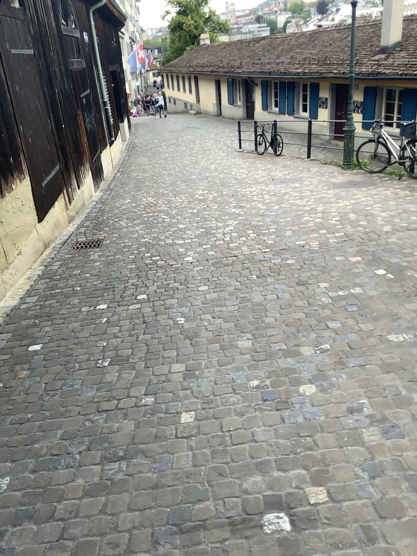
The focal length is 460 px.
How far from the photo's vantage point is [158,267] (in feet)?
15.5

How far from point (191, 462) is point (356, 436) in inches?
29.3

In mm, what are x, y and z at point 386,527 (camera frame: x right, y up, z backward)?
(625, -894, -1609)

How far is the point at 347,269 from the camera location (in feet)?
13.2

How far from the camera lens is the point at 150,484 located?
1.95 m

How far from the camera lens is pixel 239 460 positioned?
201 centimetres

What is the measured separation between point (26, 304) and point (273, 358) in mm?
2486

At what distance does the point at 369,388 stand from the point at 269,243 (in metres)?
2.70

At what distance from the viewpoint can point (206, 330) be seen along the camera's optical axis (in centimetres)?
330

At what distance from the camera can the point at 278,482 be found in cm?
187

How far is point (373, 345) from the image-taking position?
2795 mm

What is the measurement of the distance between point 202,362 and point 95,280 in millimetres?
2045

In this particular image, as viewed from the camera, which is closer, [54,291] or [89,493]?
[89,493]

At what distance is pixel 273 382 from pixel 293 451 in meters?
0.57

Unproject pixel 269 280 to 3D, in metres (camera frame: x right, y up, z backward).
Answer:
(0.54, -0.07, -4.03)

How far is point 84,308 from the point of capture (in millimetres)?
3918

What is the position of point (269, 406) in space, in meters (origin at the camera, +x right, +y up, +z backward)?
(0.32, -0.69, -2.35)

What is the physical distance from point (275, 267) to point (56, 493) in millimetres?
2842

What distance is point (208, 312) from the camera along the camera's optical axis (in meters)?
3.57
